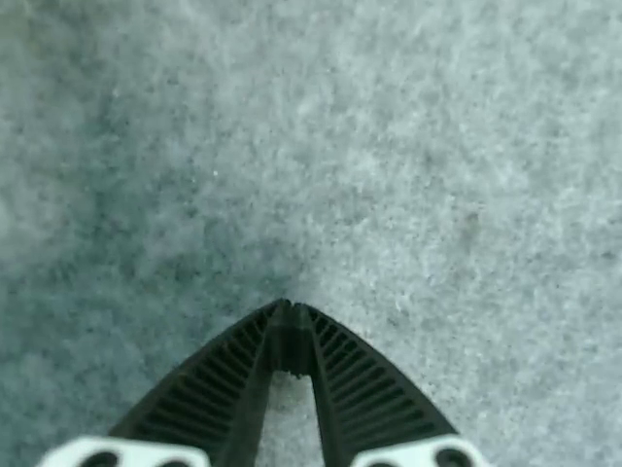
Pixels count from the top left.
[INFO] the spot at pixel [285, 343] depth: 114 mm
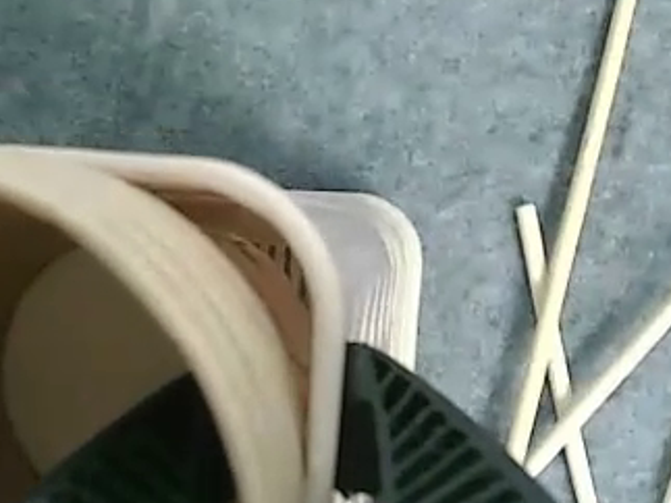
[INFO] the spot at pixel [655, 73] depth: 264 mm
